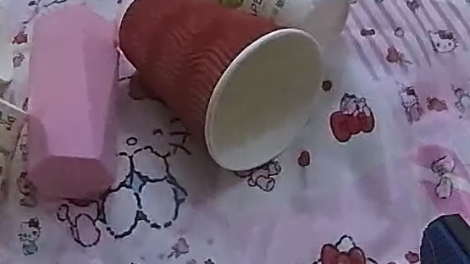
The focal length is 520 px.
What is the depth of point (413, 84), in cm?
30.5
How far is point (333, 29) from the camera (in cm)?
32.9
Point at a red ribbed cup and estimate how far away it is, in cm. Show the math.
Pixel: (179, 39)
Opposite edges: (151, 93), (214, 1)
Span in the image = sqrt((214 - 151)^2 + (93 - 1)^2) = 112 px
Real span: about 6.8 cm
Distance = focal length * real span / span in the image = 520 * 6.8 / 112 = 31.6 cm
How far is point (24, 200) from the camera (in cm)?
31.8
